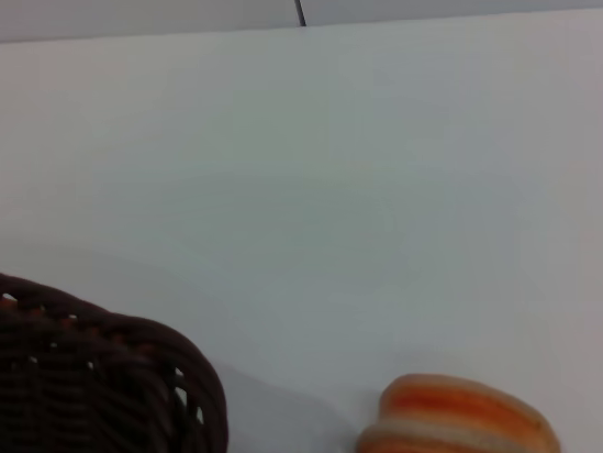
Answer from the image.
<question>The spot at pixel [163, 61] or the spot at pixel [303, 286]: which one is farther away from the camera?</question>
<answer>the spot at pixel [163, 61]</answer>
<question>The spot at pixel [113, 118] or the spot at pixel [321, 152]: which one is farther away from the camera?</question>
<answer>the spot at pixel [113, 118]</answer>
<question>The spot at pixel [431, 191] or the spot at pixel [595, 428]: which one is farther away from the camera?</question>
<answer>the spot at pixel [431, 191]</answer>
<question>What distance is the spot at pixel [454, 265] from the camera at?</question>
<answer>0.279 m</answer>
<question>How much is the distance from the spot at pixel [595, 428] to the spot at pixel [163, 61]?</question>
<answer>0.359 m</answer>
